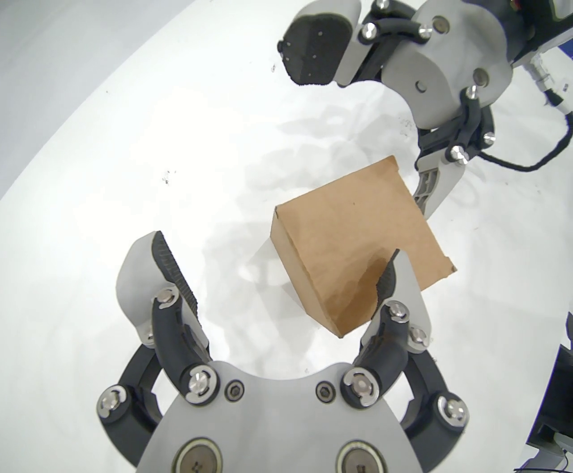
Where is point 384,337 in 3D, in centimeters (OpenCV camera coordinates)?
(3.7, 3.4, 7.4)

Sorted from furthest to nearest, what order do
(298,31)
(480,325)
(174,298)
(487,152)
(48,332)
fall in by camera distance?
(487,152)
(480,325)
(48,332)
(298,31)
(174,298)

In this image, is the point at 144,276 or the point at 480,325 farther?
the point at 480,325

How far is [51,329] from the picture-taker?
0.174m

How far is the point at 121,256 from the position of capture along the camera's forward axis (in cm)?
19.0

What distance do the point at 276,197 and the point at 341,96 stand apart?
0.480 ft

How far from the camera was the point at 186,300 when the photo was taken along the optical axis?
3.31 inches

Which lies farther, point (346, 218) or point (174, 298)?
point (346, 218)

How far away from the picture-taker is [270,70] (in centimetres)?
23.9

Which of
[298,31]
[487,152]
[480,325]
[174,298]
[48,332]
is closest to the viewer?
[174,298]

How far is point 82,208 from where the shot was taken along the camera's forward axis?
0.195 meters

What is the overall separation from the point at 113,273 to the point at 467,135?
0.286 meters

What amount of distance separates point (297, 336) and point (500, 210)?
10.63 inches

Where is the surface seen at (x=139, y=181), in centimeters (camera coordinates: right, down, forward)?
(-13.6, -5.9, 20.4)

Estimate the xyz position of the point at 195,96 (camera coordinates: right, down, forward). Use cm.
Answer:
(-9.0, -15.8, 22.5)

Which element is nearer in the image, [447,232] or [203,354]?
[203,354]

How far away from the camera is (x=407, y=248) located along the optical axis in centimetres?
12.1

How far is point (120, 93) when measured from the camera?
0.219m

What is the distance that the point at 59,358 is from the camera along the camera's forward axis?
0.170 m

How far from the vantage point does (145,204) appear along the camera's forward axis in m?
0.201

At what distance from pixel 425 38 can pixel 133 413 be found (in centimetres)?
21.4

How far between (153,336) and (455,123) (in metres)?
0.190

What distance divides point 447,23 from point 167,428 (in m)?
0.225
